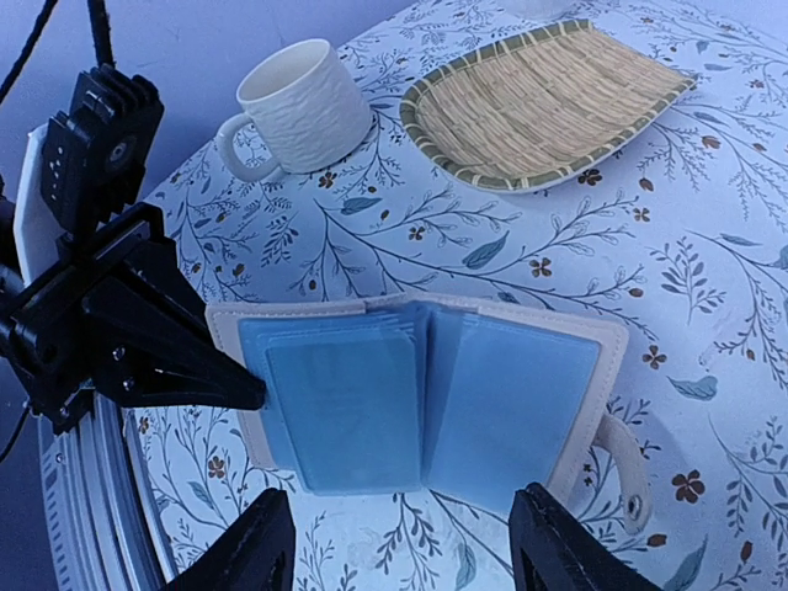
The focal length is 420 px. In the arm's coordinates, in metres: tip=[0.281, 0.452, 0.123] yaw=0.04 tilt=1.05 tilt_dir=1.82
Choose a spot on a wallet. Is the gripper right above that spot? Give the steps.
Wallet: pixel (469, 399)
Going straight down, the gripper lands at: (480, 516)
Offset right in the picture ≈ 0.011 m (measured parallel to the ground, though from here the point appears left of the landing spot)
Offset up in the picture ≈ 0.042 m
Picture right, in the arm's axes = (cos(yaw), sin(yaw)) = (cos(0.04), sin(0.04)) = (0.999, 0.040)
Picture up, in the arm's axes = (-sin(yaw), cos(yaw)) = (-0.040, 0.999)
Move = offset right × picture right + offset up × picture up = 0.011 × (0.999, 0.040) + 0.042 × (-0.040, 0.999) = (0.009, 0.042) m
Target = tip + move = (0.281, 0.452) + (0.009, 0.042) = (0.290, 0.494) m
Length of the move = √(0.009² + 0.042²) = 0.043 m
Lined up (within 0.02 m)? 0.043 ≥ 0.02, so no
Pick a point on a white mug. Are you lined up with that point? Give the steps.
White mug: pixel (308, 110)
Going straight down, the gripper lands at: (480, 516)
Offset right in the picture ≈ -0.084 m
Offset up in the picture ≈ 0.275 m
Picture right, in the arm's axes = (cos(yaw), sin(yaw)) = (cos(0.04), sin(0.04)) = (0.999, 0.040)
Picture up, in the arm's axes = (-sin(yaw), cos(yaw)) = (-0.040, 0.999)
Move = offset right × picture right + offset up × picture up = -0.084 × (0.999, 0.040) + 0.275 × (-0.040, 0.999) = (-0.095, 0.271) m
Target = tip + move = (0.281, 0.452) + (-0.095, 0.271) = (0.186, 0.723) m
Length of the move = √((-0.095)² + 0.271²) = 0.287 m
Lined up (within 0.02 m)? 0.287 ≥ 0.02, so no
